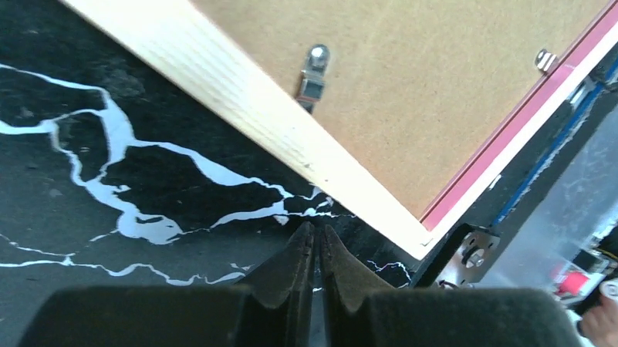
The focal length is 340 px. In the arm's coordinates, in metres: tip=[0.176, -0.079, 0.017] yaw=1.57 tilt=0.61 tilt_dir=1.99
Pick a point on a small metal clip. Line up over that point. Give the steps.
Small metal clip: pixel (312, 85)
Going straight down, the gripper lands at: (313, 224)
Offset right in the image ≈ -0.006 m
Offset up in the image ≈ 0.069 m
Image right, in the arm's axes = (cos(yaw), sin(yaw)) = (cos(1.57), sin(1.57)) = (0.001, 1.000)
Image up, in the arm's axes = (-sin(yaw), cos(yaw)) = (-1.000, 0.001)
Move = offset right · image right + offset up · image up = -0.006 · (0.001, 1.000) + 0.069 · (-1.000, 0.001) = (-0.069, -0.006) m
New position = tip + move = (0.176, -0.079) + (-0.069, -0.006) = (0.107, -0.085) m
Distance to move = √((-0.069)² + (-0.006)²) = 0.069 m
Lined up before moving (within 0.02 m)? 0.069 ≥ 0.02, so no
